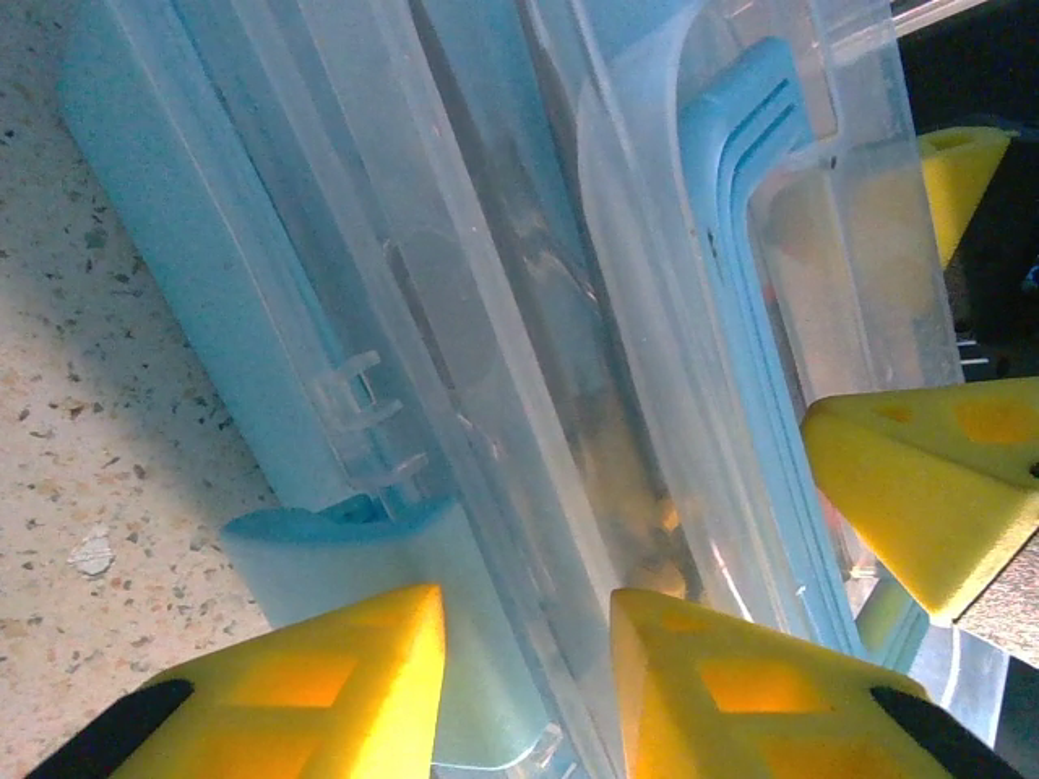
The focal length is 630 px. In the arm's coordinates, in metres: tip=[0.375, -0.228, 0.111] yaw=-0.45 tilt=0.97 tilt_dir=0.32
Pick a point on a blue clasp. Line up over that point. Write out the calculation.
Blue clasp: pixel (325, 528)
Going straight down, the gripper lands at: (488, 611)
Offset right in the image ≈ -0.018 m
Offset up in the image ≈ 0.012 m
Image right, in the arm's axes = (cos(yaw), sin(yaw)) = (cos(-0.45), sin(-0.45)) = (0.900, -0.435)
Image up, in the arm's axes = (-sin(yaw), cos(yaw)) = (0.435, 0.900)
Move = offset right × image right + offset up × image up = -0.018 × (0.900, -0.435) + 0.012 × (0.435, 0.900) = (-0.011, 0.019) m
Goal = tip + move = (0.375, -0.228) + (-0.011, 0.019) = (0.364, -0.209) m
Length of the move = √((-0.011)² + 0.019²) = 0.022 m
Lined up before the move (within 0.02 m)? 0.022 ≥ 0.02, so no
